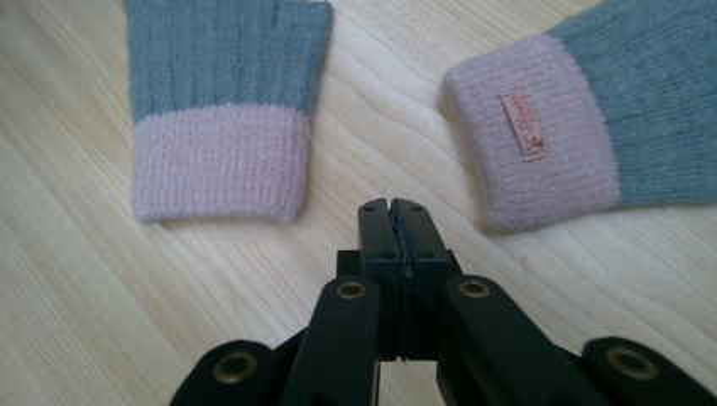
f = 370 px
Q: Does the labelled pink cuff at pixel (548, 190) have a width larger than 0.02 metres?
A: yes
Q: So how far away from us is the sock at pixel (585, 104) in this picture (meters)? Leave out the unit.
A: 0.156
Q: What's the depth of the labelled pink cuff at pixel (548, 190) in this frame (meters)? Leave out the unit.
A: 0.149
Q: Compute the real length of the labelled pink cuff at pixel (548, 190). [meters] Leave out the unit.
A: 0.078
